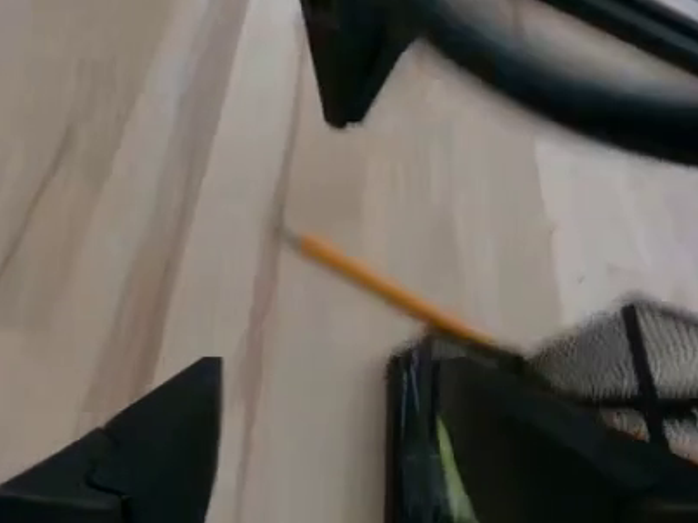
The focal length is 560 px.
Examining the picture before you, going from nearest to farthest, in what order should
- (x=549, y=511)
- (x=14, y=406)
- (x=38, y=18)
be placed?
(x=549, y=511) → (x=14, y=406) → (x=38, y=18)

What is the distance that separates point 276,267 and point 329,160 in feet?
0.29

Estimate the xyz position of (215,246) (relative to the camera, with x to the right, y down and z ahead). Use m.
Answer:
(-0.068, -0.007, 0.277)

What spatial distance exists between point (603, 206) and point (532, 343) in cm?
16.2

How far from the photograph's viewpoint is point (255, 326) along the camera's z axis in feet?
0.87

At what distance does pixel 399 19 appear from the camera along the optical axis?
0.564 feet

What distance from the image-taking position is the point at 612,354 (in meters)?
0.24

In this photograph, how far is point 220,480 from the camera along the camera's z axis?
0.22 meters

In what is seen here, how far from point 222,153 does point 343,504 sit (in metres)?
0.19

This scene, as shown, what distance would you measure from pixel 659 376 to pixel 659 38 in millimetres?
514

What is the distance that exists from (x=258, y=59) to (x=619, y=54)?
40.6cm

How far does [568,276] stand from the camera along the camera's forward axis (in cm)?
39.2

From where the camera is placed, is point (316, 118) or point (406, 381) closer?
point (406, 381)

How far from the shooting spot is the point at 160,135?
295 mm

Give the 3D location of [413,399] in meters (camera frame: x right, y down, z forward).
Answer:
(0.029, 0.065, 0.268)

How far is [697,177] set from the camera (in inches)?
21.26

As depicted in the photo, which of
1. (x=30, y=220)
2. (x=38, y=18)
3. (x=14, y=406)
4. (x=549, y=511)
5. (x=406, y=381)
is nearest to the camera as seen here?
(x=549, y=511)

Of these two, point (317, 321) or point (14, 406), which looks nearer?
point (14, 406)

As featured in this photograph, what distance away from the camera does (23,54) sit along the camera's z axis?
0.28 m

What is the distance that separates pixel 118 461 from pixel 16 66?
0.29 m

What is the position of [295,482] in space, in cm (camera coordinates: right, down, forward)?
(-2.4, 9.5, 23.7)

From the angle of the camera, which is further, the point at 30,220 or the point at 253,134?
the point at 253,134

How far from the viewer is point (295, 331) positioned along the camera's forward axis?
0.27 meters
